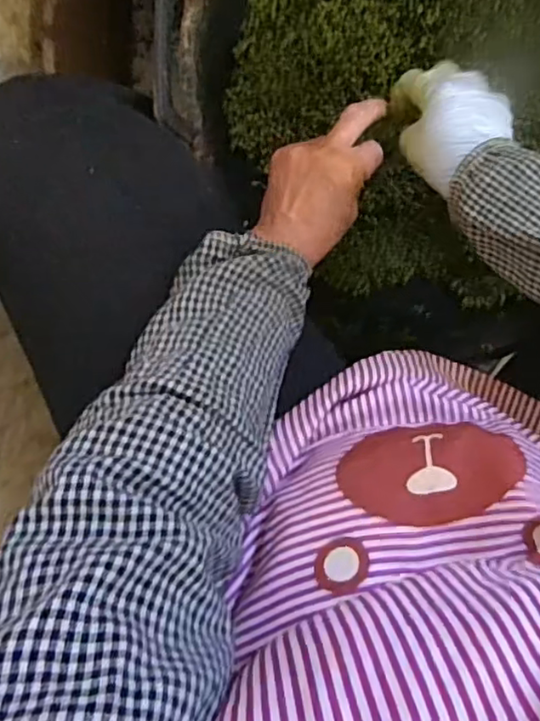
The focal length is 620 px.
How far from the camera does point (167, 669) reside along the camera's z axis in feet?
0.792

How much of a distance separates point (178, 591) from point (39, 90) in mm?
310

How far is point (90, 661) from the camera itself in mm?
231

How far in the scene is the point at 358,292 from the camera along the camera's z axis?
0.588 m

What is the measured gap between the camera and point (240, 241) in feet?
1.290

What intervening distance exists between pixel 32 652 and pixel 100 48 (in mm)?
639

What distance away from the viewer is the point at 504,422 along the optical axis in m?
0.375

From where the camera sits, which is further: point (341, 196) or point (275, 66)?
point (275, 66)

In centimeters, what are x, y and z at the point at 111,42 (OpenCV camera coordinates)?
(-17.6, -36.0, 68.2)

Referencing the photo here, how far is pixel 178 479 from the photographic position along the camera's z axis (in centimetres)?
29.5

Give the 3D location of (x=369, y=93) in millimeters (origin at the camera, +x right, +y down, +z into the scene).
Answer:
(94, -254, 548)

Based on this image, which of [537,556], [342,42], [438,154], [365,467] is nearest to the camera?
[537,556]

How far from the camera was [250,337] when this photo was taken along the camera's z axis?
1.200 feet

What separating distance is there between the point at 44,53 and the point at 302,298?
0.381 metres

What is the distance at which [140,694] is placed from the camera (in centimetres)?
22.6

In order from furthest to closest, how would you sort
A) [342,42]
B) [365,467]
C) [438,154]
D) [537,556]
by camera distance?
[342,42] > [438,154] > [365,467] > [537,556]

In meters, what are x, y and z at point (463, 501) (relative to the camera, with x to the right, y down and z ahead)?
(0.104, 0.072, 0.331)

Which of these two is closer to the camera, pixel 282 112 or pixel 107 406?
pixel 107 406

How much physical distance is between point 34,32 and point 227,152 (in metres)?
0.200

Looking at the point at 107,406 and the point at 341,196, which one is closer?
the point at 107,406

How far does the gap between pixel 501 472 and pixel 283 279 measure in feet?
0.569

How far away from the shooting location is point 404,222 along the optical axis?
61.4cm

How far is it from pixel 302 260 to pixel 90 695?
0.266 m
